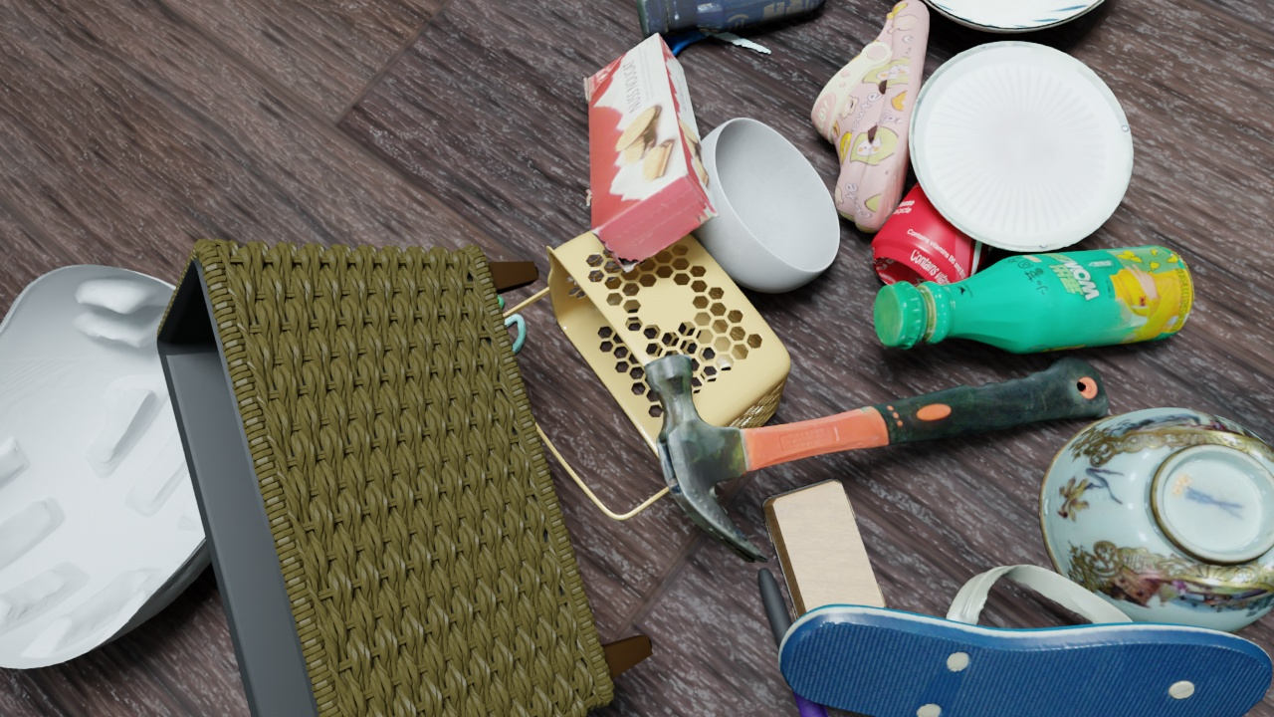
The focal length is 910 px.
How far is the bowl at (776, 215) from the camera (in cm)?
69.3
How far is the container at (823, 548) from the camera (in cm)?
62.8
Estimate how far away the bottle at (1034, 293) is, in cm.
62.9
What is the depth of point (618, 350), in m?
0.597
